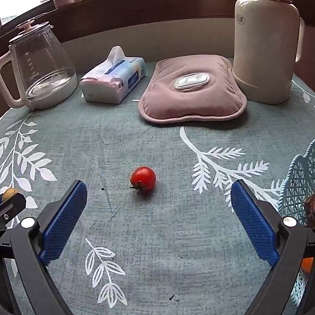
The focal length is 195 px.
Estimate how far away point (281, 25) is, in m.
0.226
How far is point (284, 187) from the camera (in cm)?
12.4
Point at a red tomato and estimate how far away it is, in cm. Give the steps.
Location: (143, 179)
Endpoints: (130, 179), (155, 179)
Span in pixels = 155 - 130 = 25 px
Real span ≈ 2.8 cm
Depth = focal length * real span / span in pixels = 195 * 2.8 / 25 = 21.8 cm
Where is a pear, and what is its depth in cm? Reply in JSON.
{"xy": [10, 193], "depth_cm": 15.5}
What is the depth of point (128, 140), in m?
0.276
